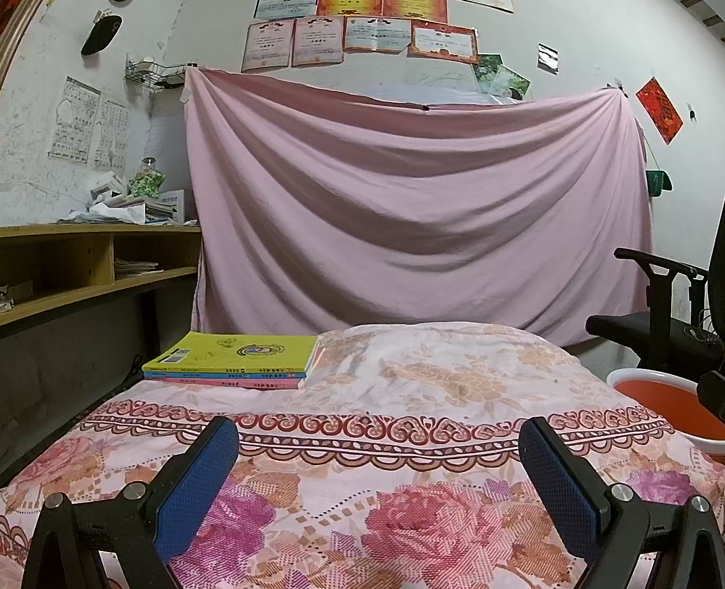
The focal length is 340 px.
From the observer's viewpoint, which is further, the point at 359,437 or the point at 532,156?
the point at 532,156

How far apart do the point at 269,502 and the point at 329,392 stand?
0.151 metres

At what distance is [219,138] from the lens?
99.4 centimetres

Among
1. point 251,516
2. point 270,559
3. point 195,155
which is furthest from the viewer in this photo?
point 195,155

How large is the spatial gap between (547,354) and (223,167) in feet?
3.552

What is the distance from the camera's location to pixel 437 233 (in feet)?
3.533

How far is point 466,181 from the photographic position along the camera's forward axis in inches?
42.66

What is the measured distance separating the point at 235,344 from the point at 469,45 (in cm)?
139.9

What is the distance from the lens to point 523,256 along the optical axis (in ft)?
3.638

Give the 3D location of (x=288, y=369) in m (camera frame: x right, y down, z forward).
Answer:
(-0.077, 0.077, 0.332)

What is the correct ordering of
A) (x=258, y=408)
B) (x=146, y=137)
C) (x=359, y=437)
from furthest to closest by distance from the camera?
(x=146, y=137) → (x=258, y=408) → (x=359, y=437)

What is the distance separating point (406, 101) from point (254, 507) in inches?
49.43

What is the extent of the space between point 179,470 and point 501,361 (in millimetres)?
384

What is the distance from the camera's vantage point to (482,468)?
0.188 meters

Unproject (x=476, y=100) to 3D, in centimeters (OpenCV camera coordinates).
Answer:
(42.1, -75.0, 106.7)

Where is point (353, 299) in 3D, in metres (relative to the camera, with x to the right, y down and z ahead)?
(-0.029, 0.016, 1.077)

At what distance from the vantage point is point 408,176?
42.80 inches

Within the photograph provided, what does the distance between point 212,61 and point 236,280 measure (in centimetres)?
96.1

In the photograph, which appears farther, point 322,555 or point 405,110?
point 405,110

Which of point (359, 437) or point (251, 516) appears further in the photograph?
point (359, 437)

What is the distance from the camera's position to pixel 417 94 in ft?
3.510

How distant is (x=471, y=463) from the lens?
195 mm

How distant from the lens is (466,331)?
44.5 centimetres
